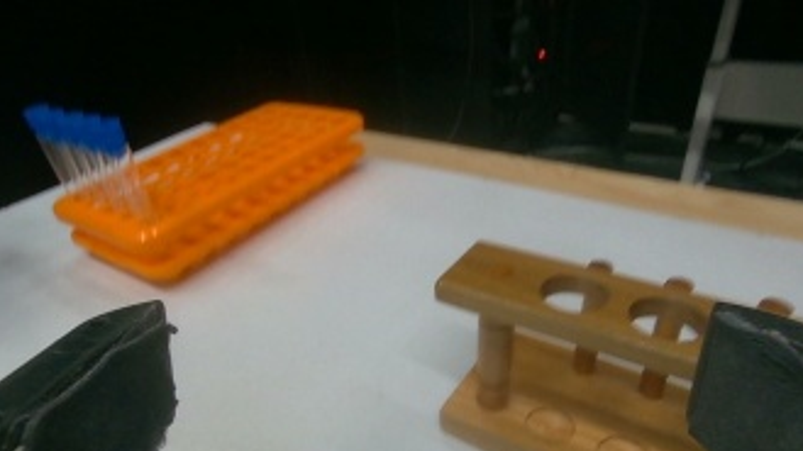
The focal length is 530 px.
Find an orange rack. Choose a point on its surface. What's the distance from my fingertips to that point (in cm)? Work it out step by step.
Where the fingertips would meet: pixel (416, 322), depth ≈ 11.2 cm
Orange rack: pixel (233, 176), depth ≈ 39.7 cm
Ahead = object depth - fingertip depth = 39.7 - 11.2 = 28.5 cm
Right of the fingertips ≈ -11.5 cm
Down from the fingertips ≈ -9.3 cm
Distance = √(ahead² + right² + down²) = √(28.5² + (-11.5)² + (-9.3)²) = 32.1 cm
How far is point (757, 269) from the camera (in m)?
0.313
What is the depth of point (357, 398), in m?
0.268
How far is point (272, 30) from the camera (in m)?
1.507
